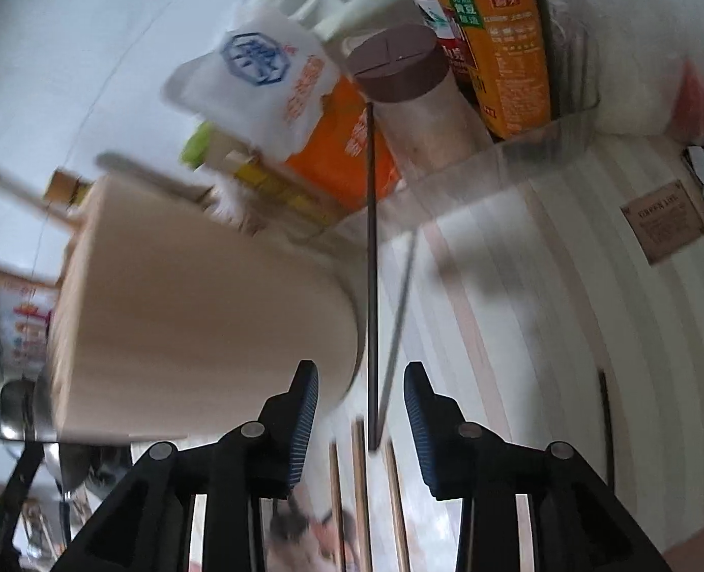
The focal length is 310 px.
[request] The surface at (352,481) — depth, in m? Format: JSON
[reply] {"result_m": 0.246}
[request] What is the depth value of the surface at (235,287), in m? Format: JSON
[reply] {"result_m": 0.176}
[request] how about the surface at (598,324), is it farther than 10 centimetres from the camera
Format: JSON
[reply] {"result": true}
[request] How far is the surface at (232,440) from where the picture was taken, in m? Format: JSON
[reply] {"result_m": 0.070}
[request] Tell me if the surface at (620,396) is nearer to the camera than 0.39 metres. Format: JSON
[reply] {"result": true}
